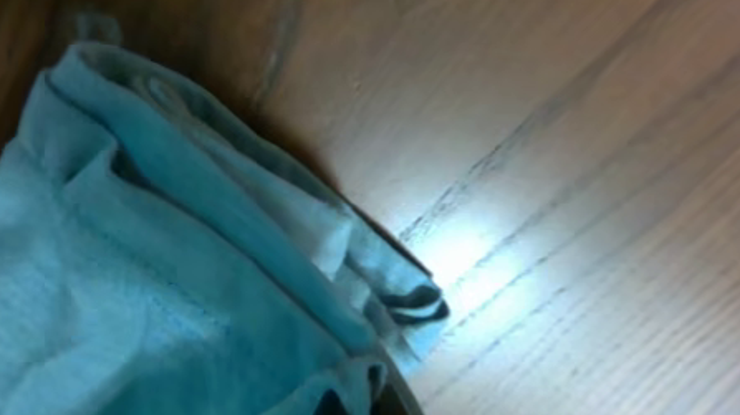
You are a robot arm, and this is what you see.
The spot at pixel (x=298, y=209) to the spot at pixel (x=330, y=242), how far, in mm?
Approximately 12 mm.

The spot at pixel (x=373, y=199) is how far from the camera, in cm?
About 14.3 cm.

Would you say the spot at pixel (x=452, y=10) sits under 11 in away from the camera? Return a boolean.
true

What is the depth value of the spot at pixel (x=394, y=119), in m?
0.135 m or so.

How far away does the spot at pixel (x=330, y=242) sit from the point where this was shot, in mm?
Depth: 136 mm.

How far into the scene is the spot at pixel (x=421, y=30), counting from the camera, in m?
It's roughly 0.128 m from the lens.

